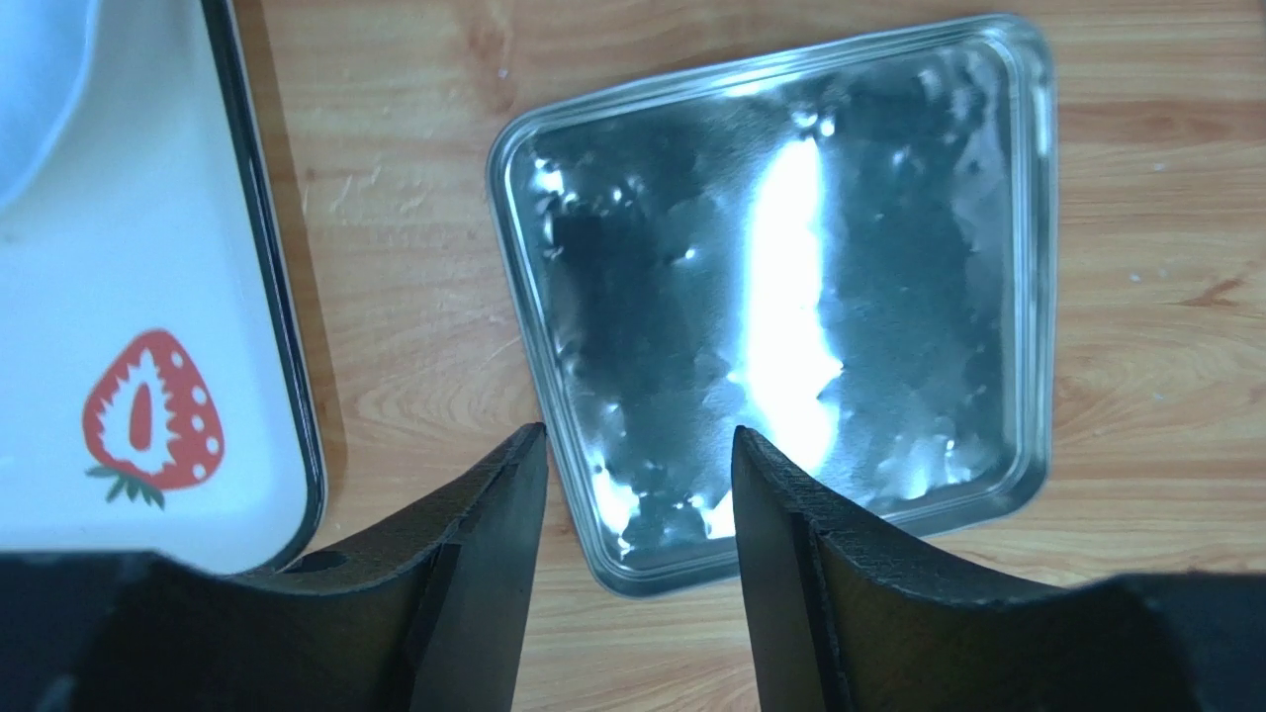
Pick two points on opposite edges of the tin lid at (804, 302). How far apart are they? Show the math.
Actual span ≈ 19.6 cm
Edge pixels: (530, 363), (1054, 248)
Span in the image = √((1054 - 530)² + (363 - 248)²) = 536 px
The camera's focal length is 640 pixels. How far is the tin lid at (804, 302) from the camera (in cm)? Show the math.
Depth = focal length · actual span / span in the image = 640 · 19.6 / 536 = 23.4 cm
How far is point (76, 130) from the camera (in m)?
0.190
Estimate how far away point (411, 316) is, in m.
0.225
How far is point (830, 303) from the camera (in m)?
0.235
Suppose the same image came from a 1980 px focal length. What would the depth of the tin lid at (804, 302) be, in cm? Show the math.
Depth = focal length · actual span / span in the image = 1980 · 19.6 / 536 = 72.4 cm
